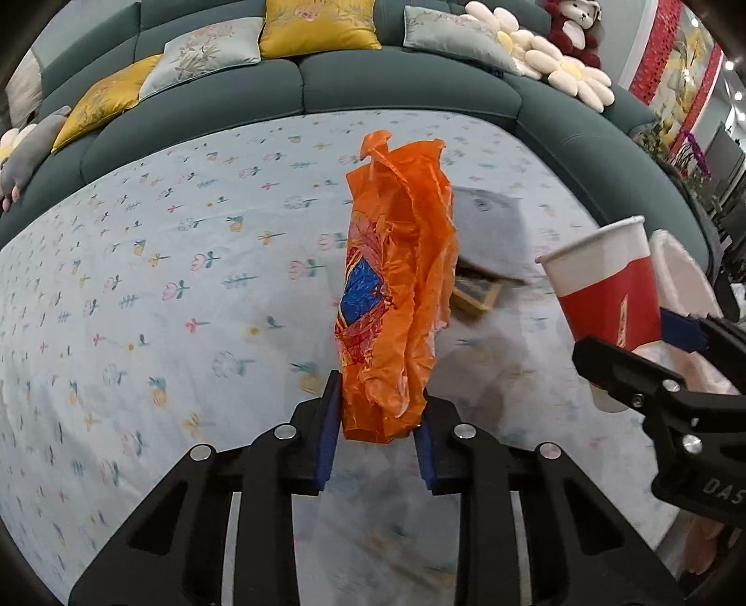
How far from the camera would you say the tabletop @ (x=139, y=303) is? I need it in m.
0.158 m
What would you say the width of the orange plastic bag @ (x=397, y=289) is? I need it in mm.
40 mm
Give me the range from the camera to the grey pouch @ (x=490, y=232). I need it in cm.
19.1 cm
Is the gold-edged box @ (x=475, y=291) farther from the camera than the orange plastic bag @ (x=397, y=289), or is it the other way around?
the gold-edged box
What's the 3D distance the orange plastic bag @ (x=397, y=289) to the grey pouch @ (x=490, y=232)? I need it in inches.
5.1 in
